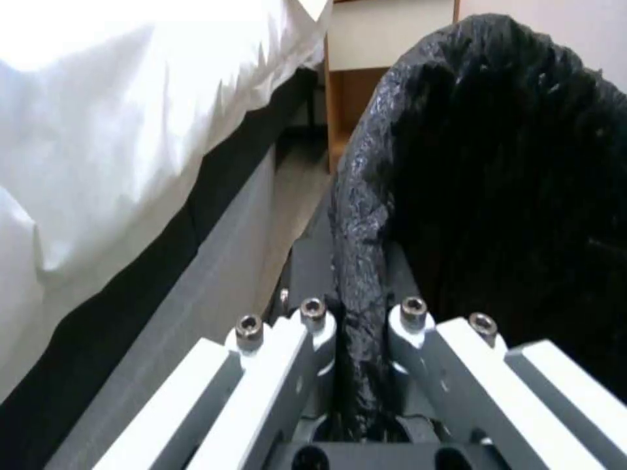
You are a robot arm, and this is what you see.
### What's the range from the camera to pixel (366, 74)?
1291 mm

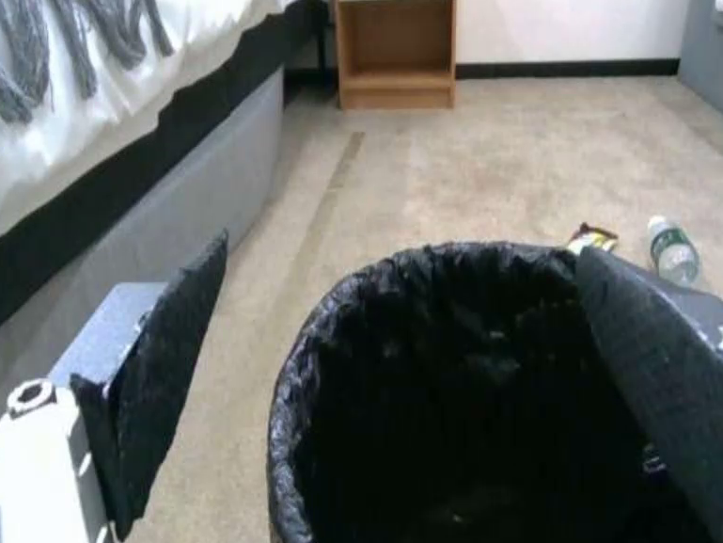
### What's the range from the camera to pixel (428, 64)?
1695 mm

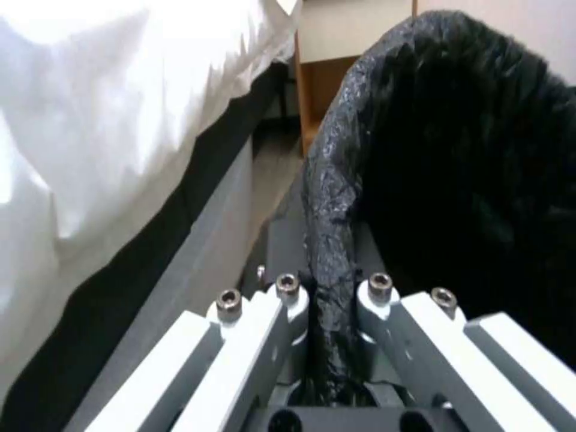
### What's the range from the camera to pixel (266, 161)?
1188 mm

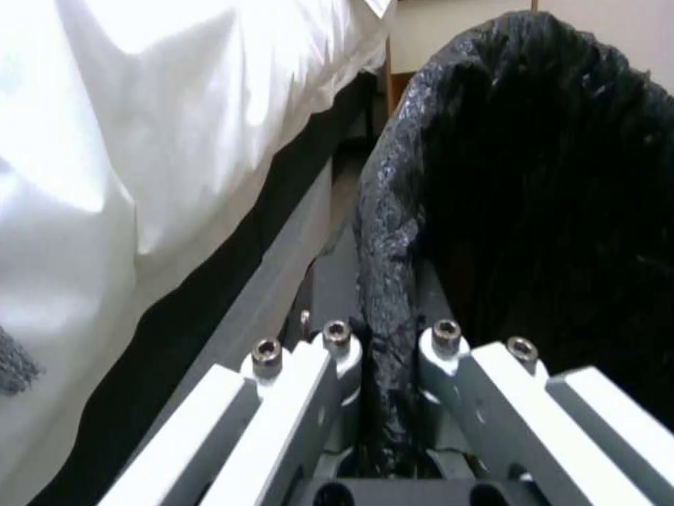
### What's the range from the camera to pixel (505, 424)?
71 mm

